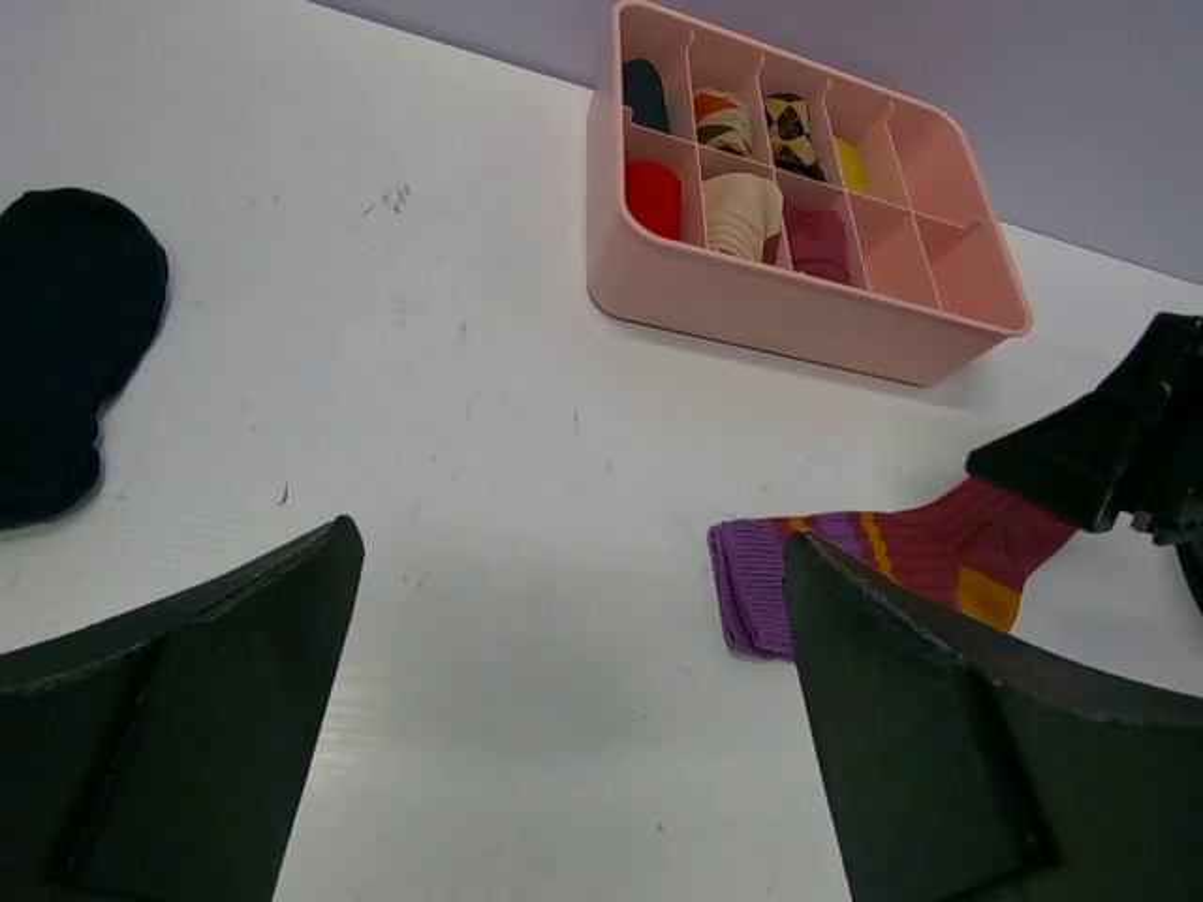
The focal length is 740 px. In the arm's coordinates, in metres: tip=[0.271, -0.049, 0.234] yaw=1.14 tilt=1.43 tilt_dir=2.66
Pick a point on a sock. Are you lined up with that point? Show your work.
Sock: pixel (81, 262)
Spot straight below the gripper: (416, 734)
Offset right in the image ~ -0.198 m
Offset up in the image ~ 0.206 m
Image right, in the arm's axes = (cos(yaw), sin(yaw)) = (cos(1.14), sin(1.14)) = (0.418, 0.909)
Image up, in the arm's axes = (-sin(yaw), cos(yaw)) = (-0.909, 0.418)
Move = offset right * image right + offset up * image up = -0.198 * (0.418, 0.909) + 0.206 * (-0.909, 0.418) = (-0.270, -0.094) m
New position = tip + move = (0.271, -0.049) + (-0.270, -0.094) = (0.001, -0.143) m
Distance to move = sqrt((-0.270)**2 + (-0.094)**2) = 0.286 m
Lined up (within 0.02 m)? 0.286 >= 0.02, so no
